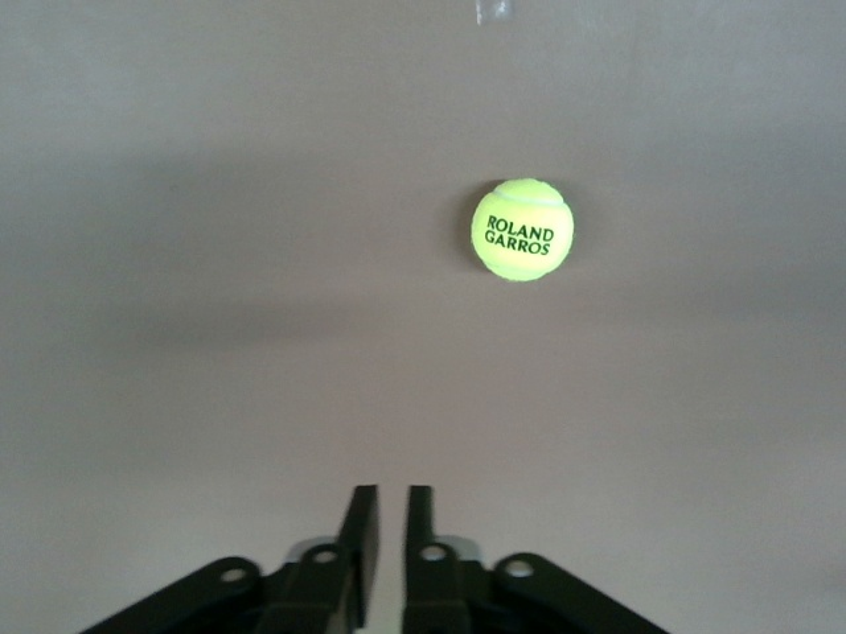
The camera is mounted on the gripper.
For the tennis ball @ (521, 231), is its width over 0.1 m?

no

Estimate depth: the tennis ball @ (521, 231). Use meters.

approximately 0.318 m

